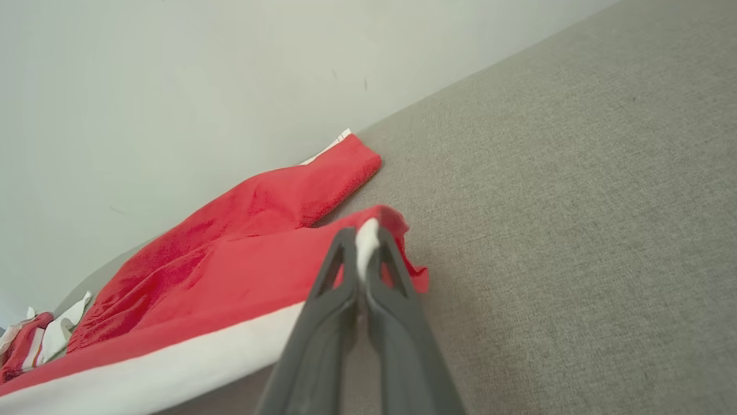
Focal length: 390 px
Q1. Estimate the extra distance from the camera to the surface at (x=294, y=119) compared with the surface at (x=313, y=198).
A1. 303 mm

Q2. With the surface at (x=644, y=73) as zero, what's the depth of the surface at (x=577, y=59)?
A2. 55 mm

Q3. What's the camera depth reading for the surface at (x=38, y=252)?
A3. 850 mm

Q4. how far between the surface at (x=313, y=198) and the surface at (x=644, y=73)
A4. 242 mm

